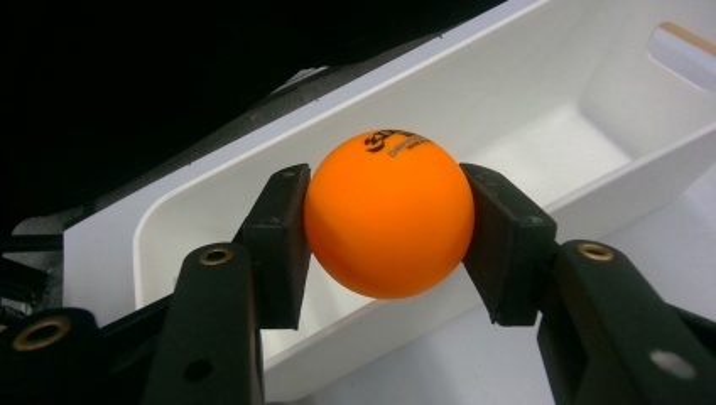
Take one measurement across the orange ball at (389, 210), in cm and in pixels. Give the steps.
Physical size: about 4.2 cm
Edge pixels: (389, 130), (389, 297)
Size in the image = 297 - 130 = 167 px
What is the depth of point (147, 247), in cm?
17.2
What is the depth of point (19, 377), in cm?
4.9
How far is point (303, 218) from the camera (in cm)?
9.1
